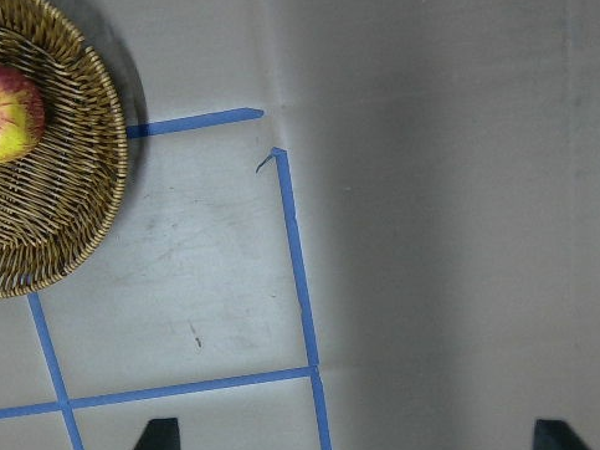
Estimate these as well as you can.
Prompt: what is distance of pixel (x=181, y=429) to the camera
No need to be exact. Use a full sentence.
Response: The camera sees pixel (x=181, y=429) at a depth of 54 centimetres.

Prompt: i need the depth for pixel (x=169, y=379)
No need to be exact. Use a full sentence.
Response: Pixel (x=169, y=379) sits 53 centimetres from the camera.

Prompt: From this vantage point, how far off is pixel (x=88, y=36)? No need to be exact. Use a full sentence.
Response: The image puts pixel (x=88, y=36) at a depth of 45 centimetres.

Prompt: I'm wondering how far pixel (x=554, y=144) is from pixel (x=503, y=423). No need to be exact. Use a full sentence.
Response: The distance of pixel (x=503, y=423) from pixel (x=554, y=144) is about 26 centimetres.

